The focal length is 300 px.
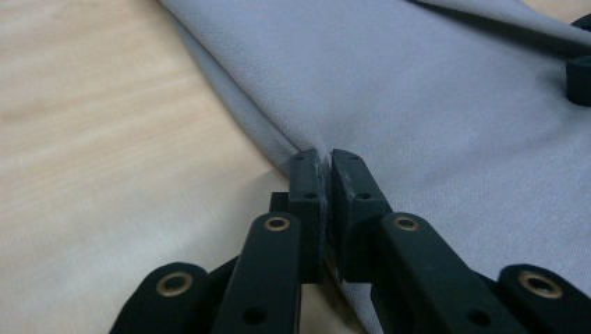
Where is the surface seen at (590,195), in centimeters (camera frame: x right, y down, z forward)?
(10.0, 1.0, 10.3)

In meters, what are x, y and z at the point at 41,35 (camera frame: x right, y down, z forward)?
(-0.121, -0.063, 0.143)

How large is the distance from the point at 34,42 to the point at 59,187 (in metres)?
0.081

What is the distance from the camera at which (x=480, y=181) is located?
0.103m

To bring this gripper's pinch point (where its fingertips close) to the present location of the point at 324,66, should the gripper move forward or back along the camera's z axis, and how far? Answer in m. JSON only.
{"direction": "forward", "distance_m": 0.021}

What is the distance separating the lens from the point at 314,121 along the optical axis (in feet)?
0.371

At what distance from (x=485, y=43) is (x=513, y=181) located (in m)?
0.092

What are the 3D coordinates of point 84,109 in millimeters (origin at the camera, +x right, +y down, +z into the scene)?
(-88, -24, 125)

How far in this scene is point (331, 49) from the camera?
143mm

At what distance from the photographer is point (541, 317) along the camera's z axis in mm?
49

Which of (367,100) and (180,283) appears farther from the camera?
(367,100)

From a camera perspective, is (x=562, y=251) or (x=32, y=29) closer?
(x=562, y=251)

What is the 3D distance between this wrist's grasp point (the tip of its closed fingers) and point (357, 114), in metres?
0.032

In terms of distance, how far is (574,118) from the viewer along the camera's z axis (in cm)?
12.6

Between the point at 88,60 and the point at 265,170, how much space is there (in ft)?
0.335

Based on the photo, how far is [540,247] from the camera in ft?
0.304

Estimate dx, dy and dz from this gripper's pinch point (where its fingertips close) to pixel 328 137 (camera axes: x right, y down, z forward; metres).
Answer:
(0.002, -0.019, -0.003)

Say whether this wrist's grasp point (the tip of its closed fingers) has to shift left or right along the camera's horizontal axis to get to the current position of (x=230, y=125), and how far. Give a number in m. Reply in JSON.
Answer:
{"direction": "left", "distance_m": 0.036}

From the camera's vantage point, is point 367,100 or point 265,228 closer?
point 265,228

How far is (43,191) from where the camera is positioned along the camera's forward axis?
10.8 cm

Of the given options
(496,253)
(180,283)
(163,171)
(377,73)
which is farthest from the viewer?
(377,73)

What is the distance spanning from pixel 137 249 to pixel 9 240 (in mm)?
42

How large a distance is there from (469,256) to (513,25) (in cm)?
13.6

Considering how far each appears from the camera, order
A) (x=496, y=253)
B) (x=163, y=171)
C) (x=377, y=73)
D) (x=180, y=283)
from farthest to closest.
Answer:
1. (x=377, y=73)
2. (x=163, y=171)
3. (x=496, y=253)
4. (x=180, y=283)

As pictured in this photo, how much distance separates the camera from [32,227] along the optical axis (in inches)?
3.99

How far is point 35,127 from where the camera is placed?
120 millimetres

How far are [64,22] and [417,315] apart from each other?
0.192 m
